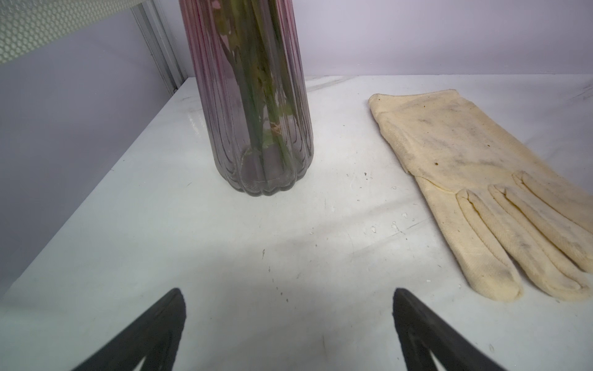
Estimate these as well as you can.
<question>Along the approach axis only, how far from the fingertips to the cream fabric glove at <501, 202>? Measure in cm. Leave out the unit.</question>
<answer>9.3</answer>
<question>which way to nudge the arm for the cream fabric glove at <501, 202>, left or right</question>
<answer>right</answer>
